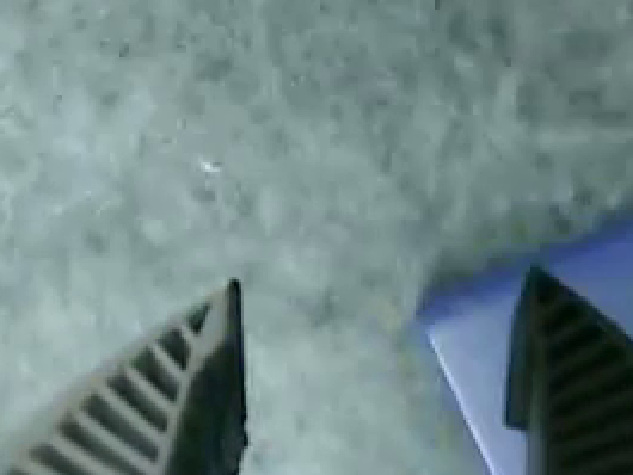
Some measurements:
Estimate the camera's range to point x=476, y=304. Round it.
About 15 cm from the camera.

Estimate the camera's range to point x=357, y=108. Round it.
About 15 cm from the camera.

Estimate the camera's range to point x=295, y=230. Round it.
About 15 cm from the camera.

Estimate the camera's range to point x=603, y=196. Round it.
About 15 cm from the camera.

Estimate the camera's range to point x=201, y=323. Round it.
About 12 cm from the camera.

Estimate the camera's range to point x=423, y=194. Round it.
About 15 cm from the camera.

